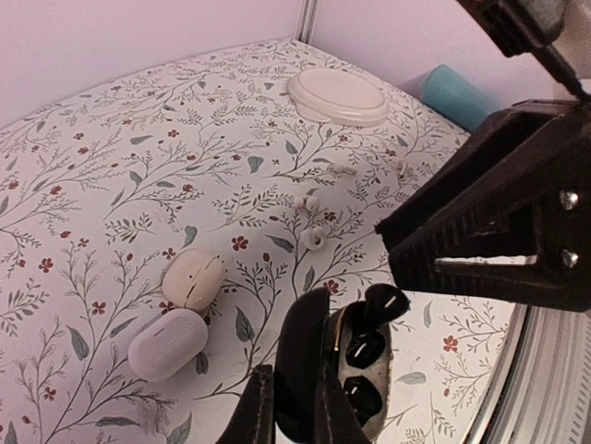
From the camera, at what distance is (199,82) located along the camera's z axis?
1.643 ft

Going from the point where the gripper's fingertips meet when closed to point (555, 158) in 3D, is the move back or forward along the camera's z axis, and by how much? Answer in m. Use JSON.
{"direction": "back", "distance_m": 0.027}

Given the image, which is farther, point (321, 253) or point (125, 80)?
point (125, 80)

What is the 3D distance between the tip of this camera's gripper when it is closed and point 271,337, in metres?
0.157

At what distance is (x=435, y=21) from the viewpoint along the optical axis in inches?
21.31

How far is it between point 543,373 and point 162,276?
0.412m

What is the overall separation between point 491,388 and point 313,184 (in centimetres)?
29.9

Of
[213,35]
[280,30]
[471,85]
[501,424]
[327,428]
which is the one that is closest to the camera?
[327,428]

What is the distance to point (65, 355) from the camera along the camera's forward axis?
0.192 m

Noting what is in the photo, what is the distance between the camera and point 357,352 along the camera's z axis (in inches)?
4.04

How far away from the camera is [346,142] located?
1.463ft

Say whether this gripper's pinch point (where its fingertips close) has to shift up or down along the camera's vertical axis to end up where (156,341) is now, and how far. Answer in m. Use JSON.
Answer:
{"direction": "down", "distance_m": 0.036}

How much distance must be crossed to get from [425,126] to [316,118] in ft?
0.734

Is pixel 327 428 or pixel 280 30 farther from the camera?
pixel 280 30

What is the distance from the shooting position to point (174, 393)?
19.8 cm

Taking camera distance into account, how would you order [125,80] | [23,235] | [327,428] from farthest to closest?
[125,80], [23,235], [327,428]

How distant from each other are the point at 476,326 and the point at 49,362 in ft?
1.307

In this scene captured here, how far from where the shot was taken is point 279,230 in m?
0.317

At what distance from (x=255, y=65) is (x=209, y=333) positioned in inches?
21.09

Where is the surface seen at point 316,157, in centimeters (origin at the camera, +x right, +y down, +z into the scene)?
(3.0, -7.9, 40.8)

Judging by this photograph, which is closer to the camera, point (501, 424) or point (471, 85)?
point (501, 424)

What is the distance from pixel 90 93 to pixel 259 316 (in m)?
0.474

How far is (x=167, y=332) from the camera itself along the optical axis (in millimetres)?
206

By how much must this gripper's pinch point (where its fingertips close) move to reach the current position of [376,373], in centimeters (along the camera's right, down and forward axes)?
(2.9, 0.3, 0.7)

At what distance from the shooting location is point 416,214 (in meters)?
0.118

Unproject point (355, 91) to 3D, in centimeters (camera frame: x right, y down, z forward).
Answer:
(11.0, -22.3, 51.6)

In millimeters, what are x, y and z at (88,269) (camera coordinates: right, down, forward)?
(-189, 47, 246)
